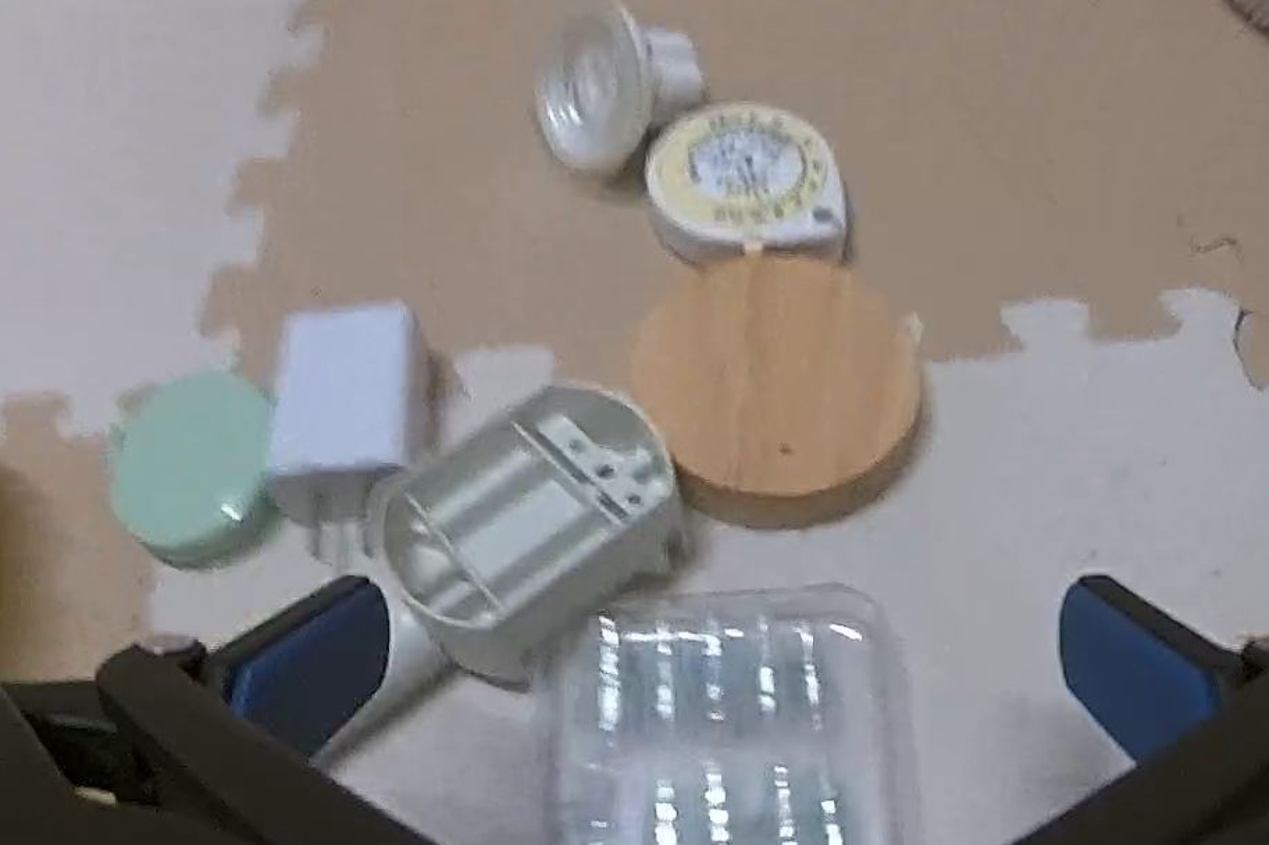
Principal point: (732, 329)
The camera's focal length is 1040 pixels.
Relative to the camera, where is the mint round lid? Axes are x right, y down, z forward; units are m.
Answer:
(-0.132, 0.034, 0.227)
Where would the wooden disc be in the camera's coordinate system (x right, y down, z forward)? Give x, y, z in m.
Answer:
(0.010, 0.016, 0.232)
